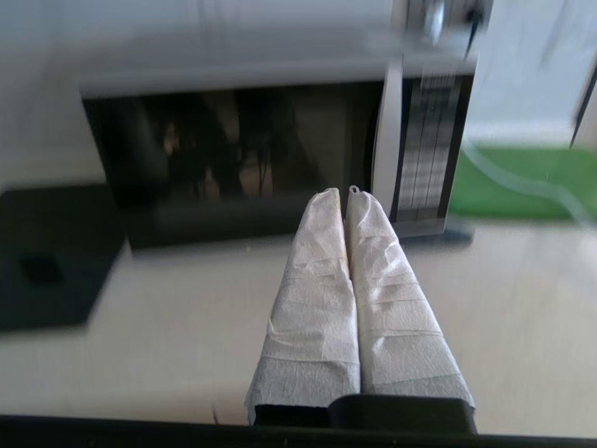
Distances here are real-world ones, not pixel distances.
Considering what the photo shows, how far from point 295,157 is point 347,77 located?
0.121m

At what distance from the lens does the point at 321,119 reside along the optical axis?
512 mm

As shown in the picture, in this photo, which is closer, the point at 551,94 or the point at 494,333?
the point at 494,333

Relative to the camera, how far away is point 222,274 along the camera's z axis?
22.99 inches

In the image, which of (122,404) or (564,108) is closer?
(122,404)

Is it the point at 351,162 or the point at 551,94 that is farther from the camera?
the point at 551,94

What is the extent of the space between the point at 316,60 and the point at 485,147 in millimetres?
516

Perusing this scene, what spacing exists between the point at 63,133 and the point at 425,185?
773mm

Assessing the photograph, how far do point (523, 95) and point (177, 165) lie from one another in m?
0.818

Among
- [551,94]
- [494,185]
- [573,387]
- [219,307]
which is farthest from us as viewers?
[551,94]

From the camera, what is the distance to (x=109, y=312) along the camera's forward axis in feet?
1.762

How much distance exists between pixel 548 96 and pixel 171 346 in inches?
38.26

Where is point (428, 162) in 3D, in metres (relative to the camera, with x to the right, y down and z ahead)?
(0.180, -0.086, 0.555)

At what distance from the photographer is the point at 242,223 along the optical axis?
0.582 meters

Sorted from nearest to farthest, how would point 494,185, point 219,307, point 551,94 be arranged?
point 219,307 < point 494,185 < point 551,94

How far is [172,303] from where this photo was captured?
54.3 centimetres

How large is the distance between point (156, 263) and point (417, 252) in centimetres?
39.7

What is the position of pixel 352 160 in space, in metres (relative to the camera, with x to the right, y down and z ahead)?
(0.073, -0.087, 0.546)

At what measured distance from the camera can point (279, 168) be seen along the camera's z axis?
544 millimetres

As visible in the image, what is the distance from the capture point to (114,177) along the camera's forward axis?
523 millimetres

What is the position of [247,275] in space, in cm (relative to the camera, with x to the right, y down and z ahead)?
(-7.4, 7.5, 57.9)

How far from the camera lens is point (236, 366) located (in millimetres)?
457

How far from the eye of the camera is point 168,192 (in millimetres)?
544
